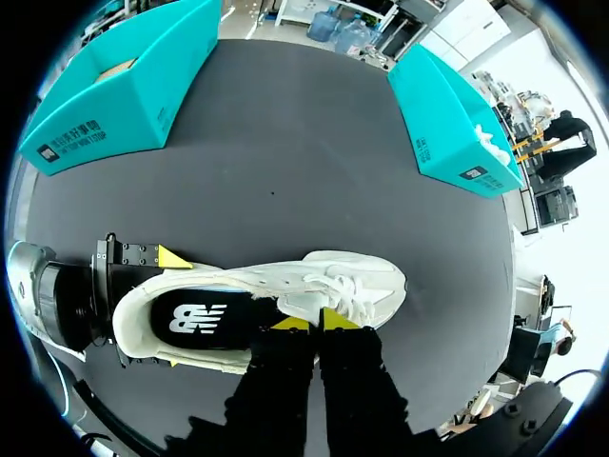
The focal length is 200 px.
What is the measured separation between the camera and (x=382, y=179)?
0.955 ft

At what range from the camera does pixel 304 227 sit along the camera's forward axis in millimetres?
238

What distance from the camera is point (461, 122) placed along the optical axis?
0.218 meters

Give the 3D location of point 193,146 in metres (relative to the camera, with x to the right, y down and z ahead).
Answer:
(-0.162, -0.115, 0.206)

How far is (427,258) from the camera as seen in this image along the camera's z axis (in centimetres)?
30.0

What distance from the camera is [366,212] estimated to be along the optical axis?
271mm

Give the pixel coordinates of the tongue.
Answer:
(306, 303)

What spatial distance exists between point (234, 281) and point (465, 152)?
1.171 feet

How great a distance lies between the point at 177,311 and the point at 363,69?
561 mm

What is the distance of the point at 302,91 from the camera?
0.897ft

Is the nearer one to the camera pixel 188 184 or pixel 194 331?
pixel 194 331

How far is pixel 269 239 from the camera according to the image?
22.3 centimetres

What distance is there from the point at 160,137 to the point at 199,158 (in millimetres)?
68

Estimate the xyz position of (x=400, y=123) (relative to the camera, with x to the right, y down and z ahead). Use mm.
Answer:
(168, -227, 338)

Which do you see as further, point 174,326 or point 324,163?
point 324,163

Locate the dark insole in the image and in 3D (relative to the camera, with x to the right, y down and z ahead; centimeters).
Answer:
[195,319], at (-11.3, 7.8, 14.8)

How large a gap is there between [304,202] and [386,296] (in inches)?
5.71

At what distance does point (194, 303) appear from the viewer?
0.505ft
